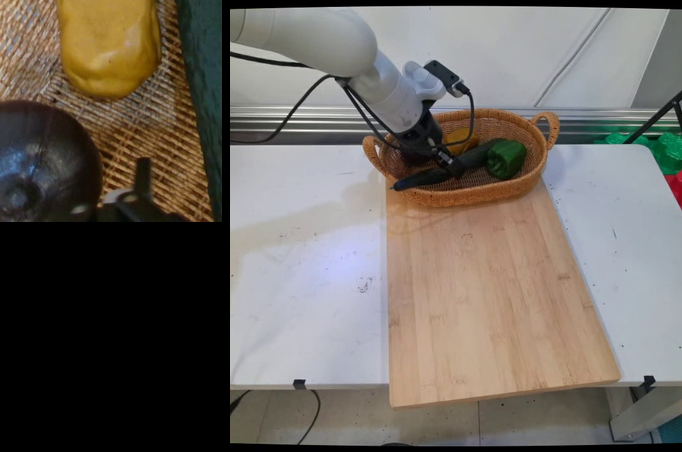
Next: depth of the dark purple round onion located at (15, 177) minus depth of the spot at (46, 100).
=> -0.077m
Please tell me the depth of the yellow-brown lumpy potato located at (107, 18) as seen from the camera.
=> 0.221m
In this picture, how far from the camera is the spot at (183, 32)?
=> 0.214m
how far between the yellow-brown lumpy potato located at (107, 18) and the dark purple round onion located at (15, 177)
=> 0.093m
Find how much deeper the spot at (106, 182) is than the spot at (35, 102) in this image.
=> 0.033m
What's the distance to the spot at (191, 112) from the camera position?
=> 0.254m
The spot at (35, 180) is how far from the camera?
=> 0.195m
